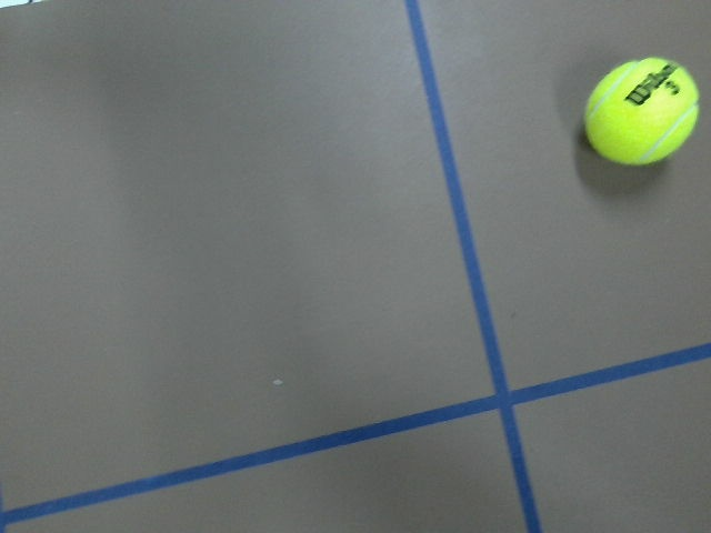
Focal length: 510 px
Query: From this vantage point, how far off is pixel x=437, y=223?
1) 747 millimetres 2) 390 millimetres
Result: 2
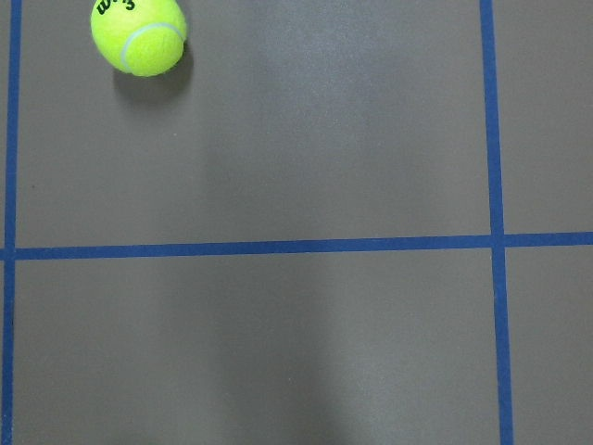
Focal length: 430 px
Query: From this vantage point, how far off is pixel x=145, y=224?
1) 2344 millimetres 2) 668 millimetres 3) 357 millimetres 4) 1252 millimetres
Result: 3
